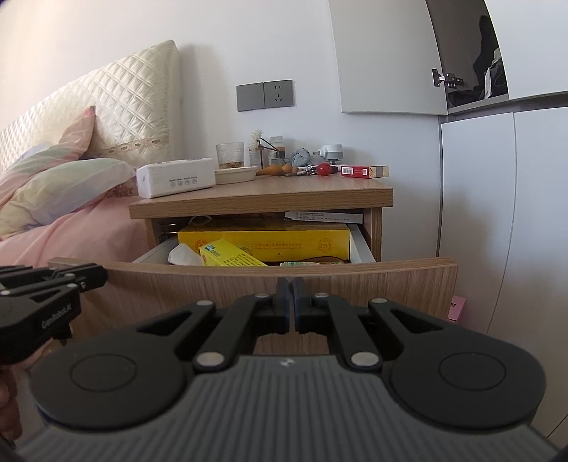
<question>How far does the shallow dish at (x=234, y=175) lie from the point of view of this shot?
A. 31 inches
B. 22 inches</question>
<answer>B.</answer>
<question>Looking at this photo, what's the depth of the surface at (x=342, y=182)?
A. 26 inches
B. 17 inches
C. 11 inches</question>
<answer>B.</answer>
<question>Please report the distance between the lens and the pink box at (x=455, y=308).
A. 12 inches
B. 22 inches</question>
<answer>B.</answer>
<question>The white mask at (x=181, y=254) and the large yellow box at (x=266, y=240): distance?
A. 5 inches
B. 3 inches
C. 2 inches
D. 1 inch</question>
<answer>A.</answer>
